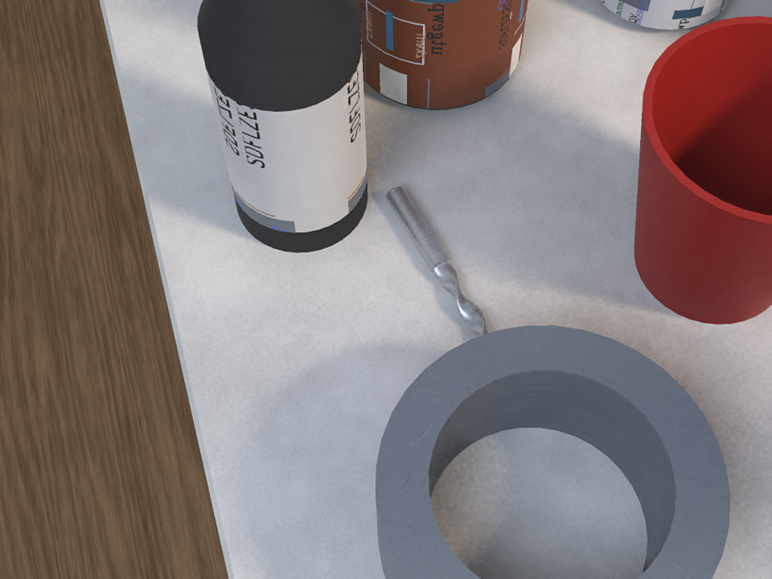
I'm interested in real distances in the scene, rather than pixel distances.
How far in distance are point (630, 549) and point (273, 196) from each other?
17.6cm

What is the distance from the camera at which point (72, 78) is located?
61.91 inches

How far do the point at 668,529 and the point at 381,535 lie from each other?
0.288 feet

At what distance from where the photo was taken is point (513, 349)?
38.4 centimetres

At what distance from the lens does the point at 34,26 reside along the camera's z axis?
1.617 metres

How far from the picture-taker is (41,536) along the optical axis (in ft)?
4.147

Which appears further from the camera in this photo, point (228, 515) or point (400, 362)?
point (400, 362)

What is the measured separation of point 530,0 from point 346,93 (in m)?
0.165

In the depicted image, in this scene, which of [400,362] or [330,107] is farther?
[400,362]

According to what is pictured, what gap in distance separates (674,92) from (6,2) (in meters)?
1.422

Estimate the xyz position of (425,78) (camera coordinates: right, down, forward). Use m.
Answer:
(0.016, -0.085, 0.471)

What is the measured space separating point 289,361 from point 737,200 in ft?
0.613

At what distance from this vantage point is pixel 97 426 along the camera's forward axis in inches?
52.21

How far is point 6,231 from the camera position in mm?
1455

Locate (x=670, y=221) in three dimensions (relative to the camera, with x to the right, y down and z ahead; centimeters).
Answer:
(9.5, -2.3, 39.2)

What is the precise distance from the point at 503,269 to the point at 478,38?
3.54 inches

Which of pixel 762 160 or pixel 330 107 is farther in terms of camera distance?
pixel 762 160

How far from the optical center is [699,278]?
41.0cm

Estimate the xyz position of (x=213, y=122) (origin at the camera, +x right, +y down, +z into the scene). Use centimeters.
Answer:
(-7.2, -7.0, 49.1)

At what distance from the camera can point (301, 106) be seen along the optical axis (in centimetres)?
38.1

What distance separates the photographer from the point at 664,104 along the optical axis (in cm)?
40.9
